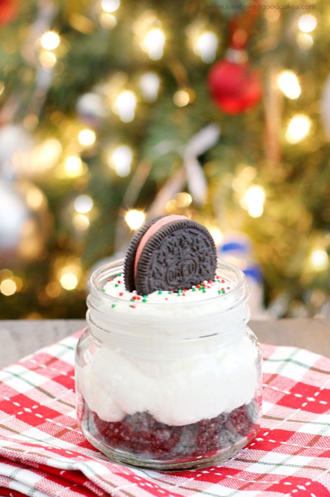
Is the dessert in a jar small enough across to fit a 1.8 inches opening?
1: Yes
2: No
2
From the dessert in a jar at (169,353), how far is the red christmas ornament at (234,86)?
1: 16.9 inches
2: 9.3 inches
1
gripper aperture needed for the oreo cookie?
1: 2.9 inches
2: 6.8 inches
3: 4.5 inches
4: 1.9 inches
4
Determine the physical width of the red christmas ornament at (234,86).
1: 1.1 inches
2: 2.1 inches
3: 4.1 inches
2
